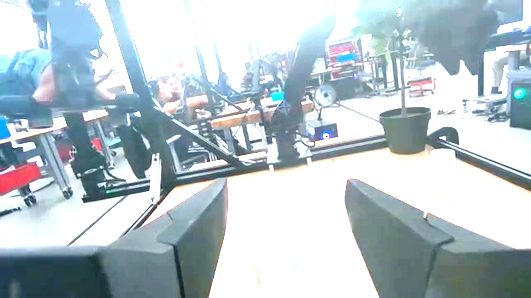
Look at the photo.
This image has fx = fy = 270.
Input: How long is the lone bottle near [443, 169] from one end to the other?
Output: Around 3.0 inches long.
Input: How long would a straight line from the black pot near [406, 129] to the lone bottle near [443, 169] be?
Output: Best guess: 8.4 inches.
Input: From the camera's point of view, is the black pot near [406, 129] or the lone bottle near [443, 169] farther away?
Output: It would be the black pot.
